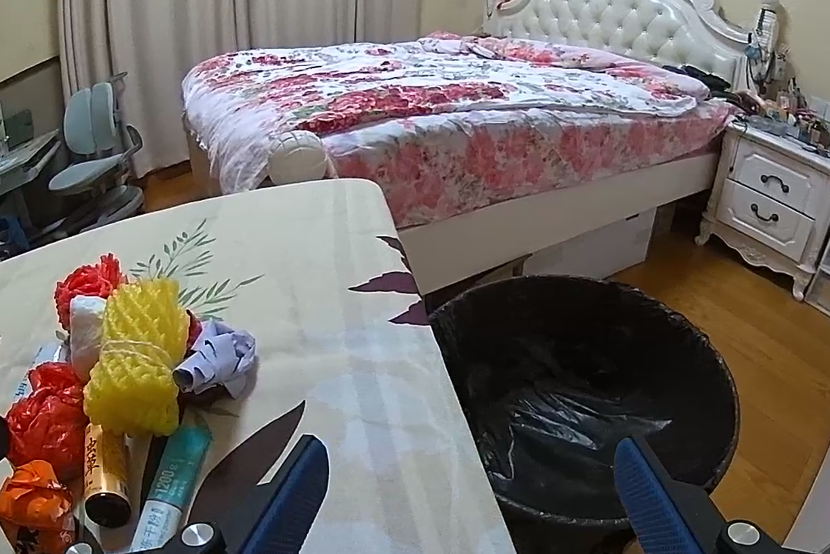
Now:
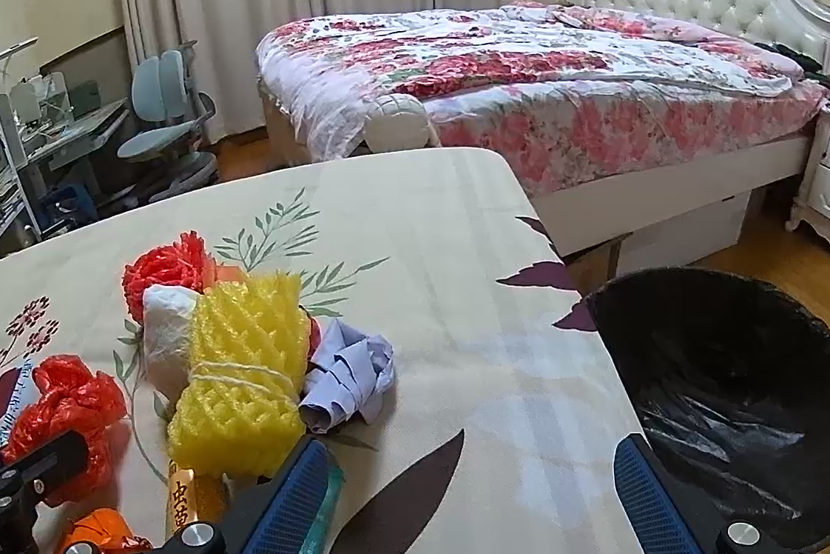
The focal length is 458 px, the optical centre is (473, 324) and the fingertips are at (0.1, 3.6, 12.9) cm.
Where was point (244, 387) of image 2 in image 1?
[135, 356]
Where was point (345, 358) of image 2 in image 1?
[212, 343]
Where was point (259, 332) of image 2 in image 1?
[147, 319]
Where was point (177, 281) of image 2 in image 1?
[96, 293]
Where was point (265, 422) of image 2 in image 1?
[147, 379]
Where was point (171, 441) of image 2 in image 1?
[86, 399]
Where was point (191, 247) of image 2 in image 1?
[109, 267]
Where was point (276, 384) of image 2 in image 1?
[157, 355]
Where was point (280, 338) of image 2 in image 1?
[162, 323]
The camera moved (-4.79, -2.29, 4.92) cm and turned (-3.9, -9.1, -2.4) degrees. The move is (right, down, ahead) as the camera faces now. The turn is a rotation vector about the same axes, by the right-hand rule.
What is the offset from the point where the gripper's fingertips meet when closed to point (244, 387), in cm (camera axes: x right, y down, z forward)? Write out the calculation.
Same point in image 1: (135, 356)
Lens distortion: large, but it has little effect on this depth
Corrected for the turn = (135, 356) rotated by (3.9, 9.1, 2.4) degrees = (236, 312)
Disparity in y = 312 − 387 = -75 px
Pixels from centre = 312 − 324 = -12 px
Depth = (focal length × move down − pixels from centre × move ahead) ÷ disparity = (458 × (-2.29) − (-12) × 4.92) ÷ (-75) = (-1048.82 − (-59.04)) ÷ (-75) = -989.78 ÷ (-75) = 13.2 cm
Right of the camera ≈ -7.3 cm
Down from the camera ≈ 2.0 cm
Offset = (right, down, depth) − fingertips = (-7.3, 2.0, 13.2) − (0.1, 3.6, 12.9) = (-7.4, -1.6, 0.3) cm
Between the fingers? no
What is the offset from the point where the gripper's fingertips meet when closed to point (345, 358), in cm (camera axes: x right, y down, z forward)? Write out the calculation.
Same point in image 1: (212, 343)
Lens distortion: large, but it has little effect on this depth
Corrected for the turn = (212, 343) rotated by (3.9, 9.1, 2.4) degrees = (301, 303)
Disparity in y = 303 − 358 = -55 px
Pixels from centre = 303 − 324 = -21 px
Depth = (focal length × move down − pixels from centre × move ahead) ÷ disparity = (458 × (-2.29) − (-21) × 4.92) ÷ (-55) = (-1048.82 − (-103.32)) ÷ (-55) = -945.5 ÷ (-55) = 17.2 cm
Right of the camera = (x − centre x) × depth ÷ focal length = (345 − 473) × 17.2 ÷ 458 = -4.8 cm
Down from the camera = (y − centre y) × depth ÷ focal length = (358 − 324) × 17.2 ÷ 458 = 1.3 cm
Offset = (right, down, depth) − fingertips = (-4.8, 1.3, 17.2) − (0.1, 3.6, 12.9) = (-4.9, -2.3, 4.3) cm
Between the fingers? no
